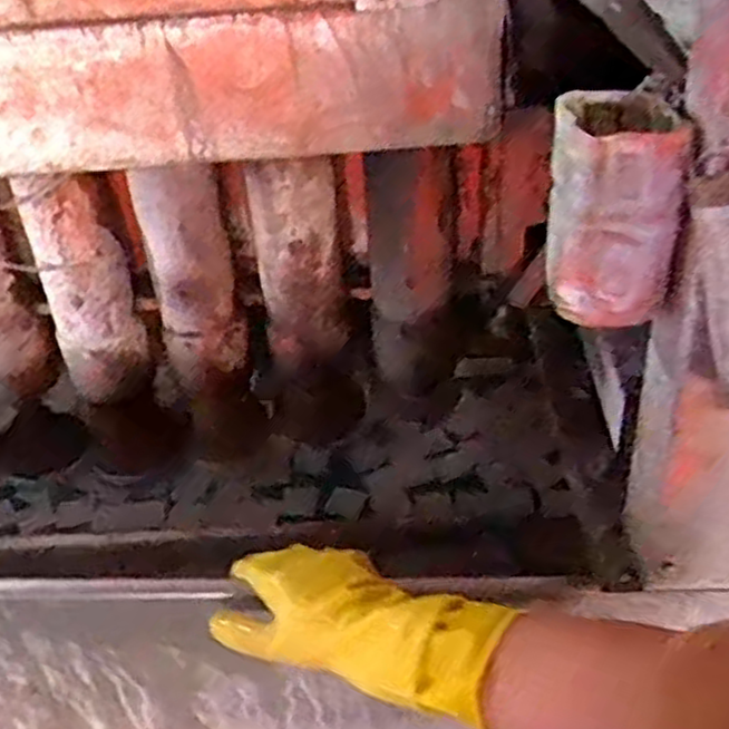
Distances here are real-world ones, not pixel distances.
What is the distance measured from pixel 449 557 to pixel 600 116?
1.842ft

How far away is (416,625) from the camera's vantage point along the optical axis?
0.556m

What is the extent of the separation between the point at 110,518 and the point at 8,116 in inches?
19.94

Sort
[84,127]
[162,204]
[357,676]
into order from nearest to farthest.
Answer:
[357,676] < [84,127] < [162,204]

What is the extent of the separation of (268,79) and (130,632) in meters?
0.490

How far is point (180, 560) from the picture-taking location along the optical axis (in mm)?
798

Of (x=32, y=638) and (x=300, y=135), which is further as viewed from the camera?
(x=300, y=135)

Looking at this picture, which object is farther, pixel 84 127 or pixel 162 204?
pixel 162 204

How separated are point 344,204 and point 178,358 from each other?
0.267m

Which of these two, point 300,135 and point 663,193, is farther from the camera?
point 300,135

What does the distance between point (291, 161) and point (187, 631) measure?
0.438 meters

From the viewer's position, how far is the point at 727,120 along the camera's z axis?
0.425 metres

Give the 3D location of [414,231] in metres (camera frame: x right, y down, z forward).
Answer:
(0.054, -0.145, 0.911)

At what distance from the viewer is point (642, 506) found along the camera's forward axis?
60.1 centimetres

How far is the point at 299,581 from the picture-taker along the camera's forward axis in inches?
24.24

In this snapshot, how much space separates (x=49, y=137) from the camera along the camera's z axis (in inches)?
30.67

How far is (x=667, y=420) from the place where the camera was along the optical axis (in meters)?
0.552

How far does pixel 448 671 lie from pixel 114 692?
1.176ft

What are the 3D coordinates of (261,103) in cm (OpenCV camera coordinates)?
(-9.4, -23.8, 76.0)

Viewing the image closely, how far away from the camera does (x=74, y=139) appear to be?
0.782 meters

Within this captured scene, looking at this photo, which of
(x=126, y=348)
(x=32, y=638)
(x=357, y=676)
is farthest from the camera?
(x=126, y=348)

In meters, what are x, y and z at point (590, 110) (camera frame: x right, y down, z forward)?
(0.141, -0.158, 0.522)

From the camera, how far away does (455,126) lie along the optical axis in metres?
0.776
